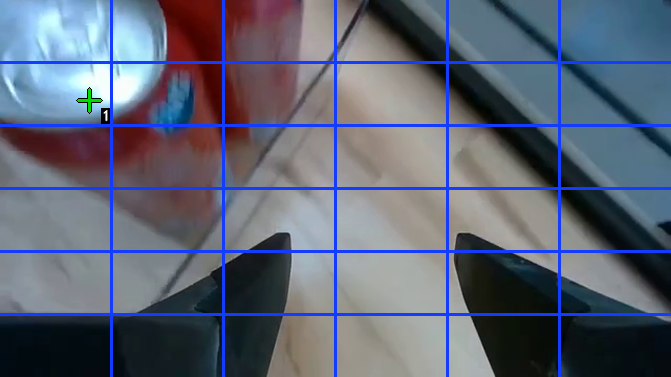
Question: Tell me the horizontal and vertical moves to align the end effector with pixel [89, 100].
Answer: Left: 80 millimetres, up: 46 millimetres.

